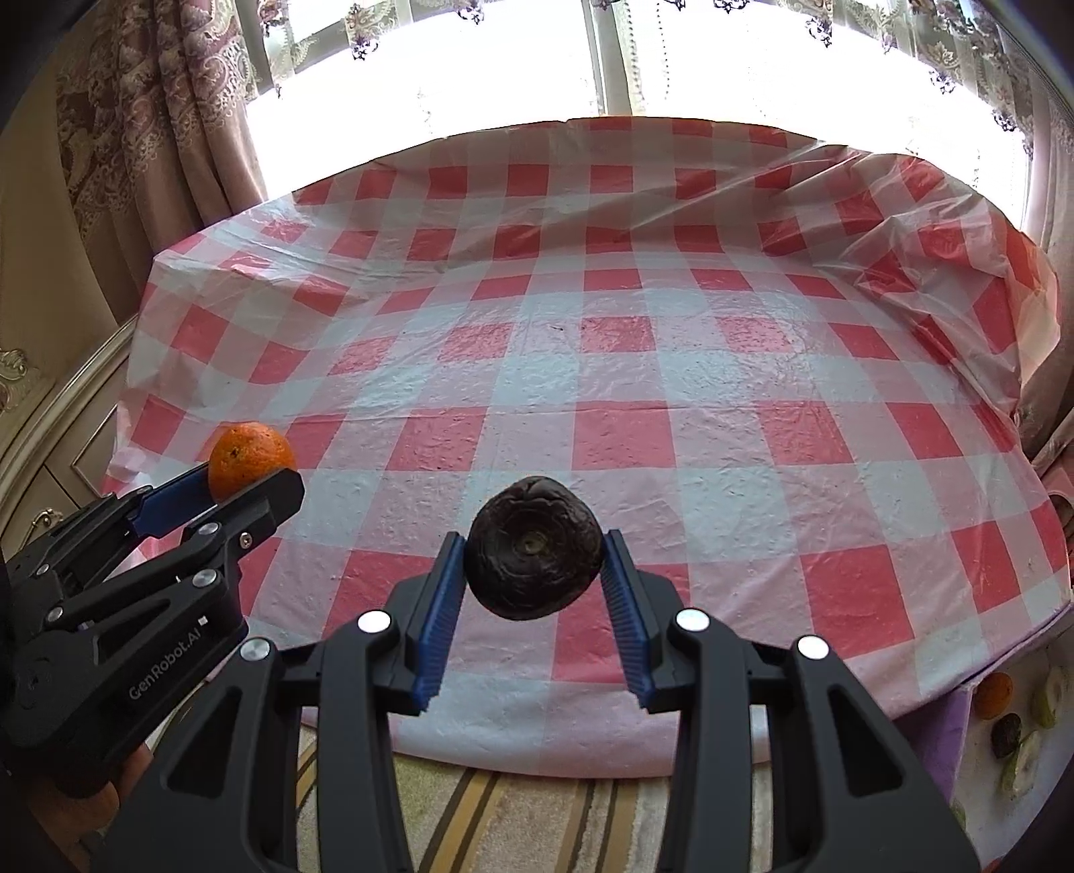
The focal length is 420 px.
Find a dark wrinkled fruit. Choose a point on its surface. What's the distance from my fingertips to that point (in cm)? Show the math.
Where the fingertips would meet: at (538, 556), depth ≈ 12.9 cm
Dark wrinkled fruit: at (535, 544), depth ≈ 11.2 cm
Forward = object depth - fingertip depth = 11.2 - 12.9 = -1.7 cm
Right of the fingertips ≈ -0.1 cm
Down from the fingertips ≈ -0.8 cm
Total distance = √(forward² + right² + down²) = √((-1.7)² + (-0.1)² + (-0.8)²) = 1.9 cm
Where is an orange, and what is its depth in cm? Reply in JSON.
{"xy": [248, 450], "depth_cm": 12.9}
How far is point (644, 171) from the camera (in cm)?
45.4
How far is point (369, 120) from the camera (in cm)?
49.6
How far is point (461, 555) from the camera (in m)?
0.113
